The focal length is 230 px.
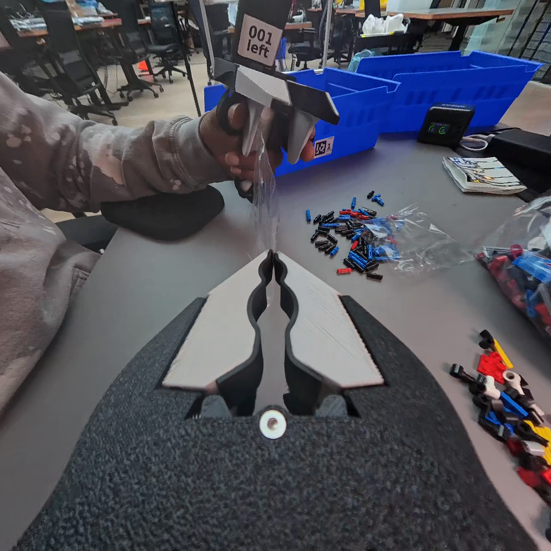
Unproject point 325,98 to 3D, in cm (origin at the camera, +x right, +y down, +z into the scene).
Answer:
(3.4, -12.0, 15.8)

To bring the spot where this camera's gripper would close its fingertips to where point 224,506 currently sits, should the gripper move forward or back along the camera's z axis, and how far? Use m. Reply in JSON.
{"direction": "back", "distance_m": 0.112}

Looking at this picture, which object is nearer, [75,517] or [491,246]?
[75,517]

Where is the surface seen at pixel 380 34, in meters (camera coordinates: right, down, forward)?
(0.818, -1.871, 1.797)

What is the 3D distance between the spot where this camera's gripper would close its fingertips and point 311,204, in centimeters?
22.2

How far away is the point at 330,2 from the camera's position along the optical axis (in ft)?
5.552

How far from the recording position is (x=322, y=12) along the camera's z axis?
2.586m

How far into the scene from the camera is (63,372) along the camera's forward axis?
0.650ft

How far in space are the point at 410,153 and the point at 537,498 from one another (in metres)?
0.486

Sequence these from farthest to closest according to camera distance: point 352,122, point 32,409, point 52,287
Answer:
1. point 352,122
2. point 52,287
3. point 32,409

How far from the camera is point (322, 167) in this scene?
16.68 inches

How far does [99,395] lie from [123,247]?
18.7 centimetres

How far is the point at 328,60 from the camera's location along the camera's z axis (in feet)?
15.145

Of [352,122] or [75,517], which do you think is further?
[352,122]

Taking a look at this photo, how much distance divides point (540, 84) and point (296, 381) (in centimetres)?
559.8

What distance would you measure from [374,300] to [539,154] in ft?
1.364

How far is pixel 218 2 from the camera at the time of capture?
1616mm

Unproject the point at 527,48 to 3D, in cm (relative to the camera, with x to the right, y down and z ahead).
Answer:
(382.0, -344.6, 350.7)

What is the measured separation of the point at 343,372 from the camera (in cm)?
6.7

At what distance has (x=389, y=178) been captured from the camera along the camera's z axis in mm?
386

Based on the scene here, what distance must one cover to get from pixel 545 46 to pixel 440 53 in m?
5.152

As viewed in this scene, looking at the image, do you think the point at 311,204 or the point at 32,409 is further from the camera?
the point at 311,204

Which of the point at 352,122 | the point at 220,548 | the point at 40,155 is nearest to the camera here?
the point at 220,548

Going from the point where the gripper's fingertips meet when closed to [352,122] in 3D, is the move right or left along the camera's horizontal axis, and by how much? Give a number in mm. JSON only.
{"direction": "right", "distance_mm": 132}

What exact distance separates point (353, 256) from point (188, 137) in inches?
9.78

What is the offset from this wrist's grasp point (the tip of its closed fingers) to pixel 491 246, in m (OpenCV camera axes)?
(0.223, -0.016, 0.086)

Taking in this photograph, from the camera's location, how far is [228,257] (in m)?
0.280
